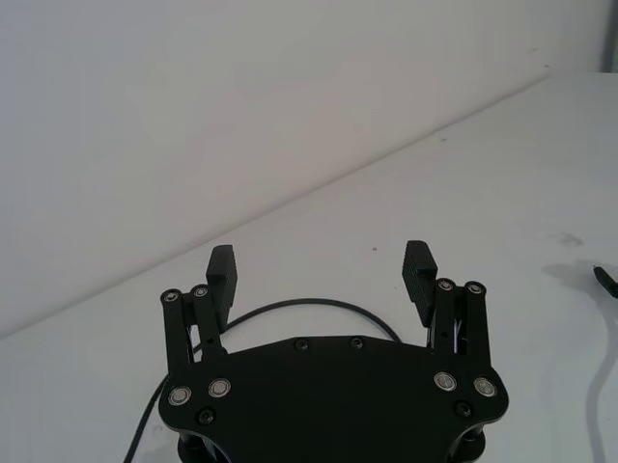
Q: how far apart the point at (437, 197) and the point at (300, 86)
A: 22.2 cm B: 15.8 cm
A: A: 22.2 cm
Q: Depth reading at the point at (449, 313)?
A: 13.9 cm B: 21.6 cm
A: A: 13.9 cm
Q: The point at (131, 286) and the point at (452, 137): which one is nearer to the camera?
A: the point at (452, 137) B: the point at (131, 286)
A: B: the point at (131, 286)
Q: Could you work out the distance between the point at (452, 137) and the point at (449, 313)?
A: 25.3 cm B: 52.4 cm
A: B: 52.4 cm
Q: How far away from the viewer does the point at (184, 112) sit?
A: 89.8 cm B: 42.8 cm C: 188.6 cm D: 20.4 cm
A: B: 42.8 cm
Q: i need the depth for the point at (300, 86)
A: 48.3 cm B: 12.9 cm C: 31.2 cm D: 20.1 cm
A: A: 48.3 cm
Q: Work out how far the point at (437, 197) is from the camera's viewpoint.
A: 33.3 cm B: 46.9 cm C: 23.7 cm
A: B: 46.9 cm
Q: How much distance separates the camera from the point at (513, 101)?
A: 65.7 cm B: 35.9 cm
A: A: 65.7 cm
